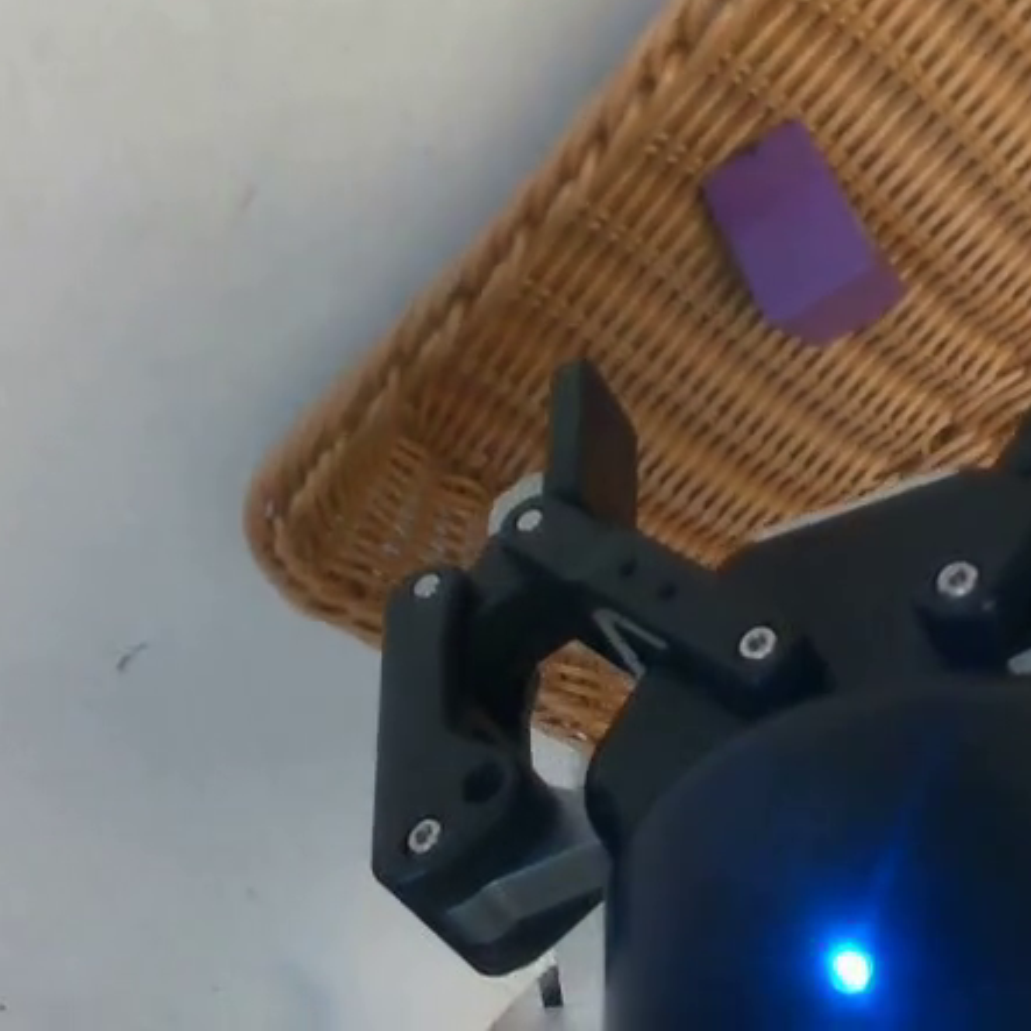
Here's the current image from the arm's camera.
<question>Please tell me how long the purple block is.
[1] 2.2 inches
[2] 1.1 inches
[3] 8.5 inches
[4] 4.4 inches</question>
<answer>1</answer>
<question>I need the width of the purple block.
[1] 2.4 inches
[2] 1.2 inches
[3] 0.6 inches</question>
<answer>2</answer>
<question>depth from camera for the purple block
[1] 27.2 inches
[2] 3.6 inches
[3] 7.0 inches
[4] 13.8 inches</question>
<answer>4</answer>
